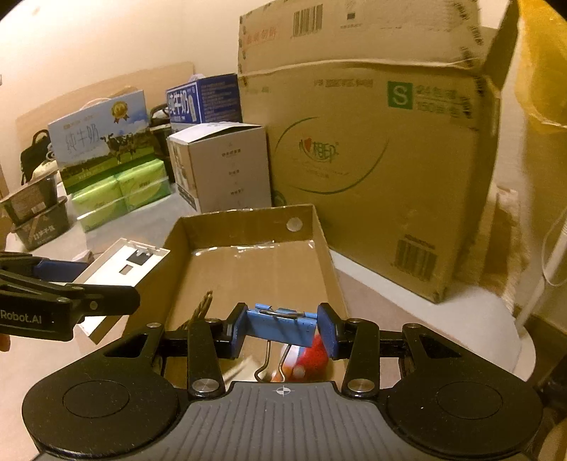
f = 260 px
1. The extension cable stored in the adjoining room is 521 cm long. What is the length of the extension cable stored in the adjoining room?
521 cm
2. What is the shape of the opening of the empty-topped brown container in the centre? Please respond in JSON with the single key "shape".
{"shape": "rectangular"}
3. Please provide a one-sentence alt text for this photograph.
A black gripper holds a small blue object in front of an open container, with several boxes on the surface behind it.
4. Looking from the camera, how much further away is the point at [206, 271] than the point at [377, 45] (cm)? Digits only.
17.7
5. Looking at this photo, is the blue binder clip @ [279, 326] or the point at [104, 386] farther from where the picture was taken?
blue binder clip @ [279, 326]
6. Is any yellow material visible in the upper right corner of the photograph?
Yes, yellow material is visible in the upper right corner.
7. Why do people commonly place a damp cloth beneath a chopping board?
A damp cloth helps to prevent the chopping board from slipping while food is being cut.
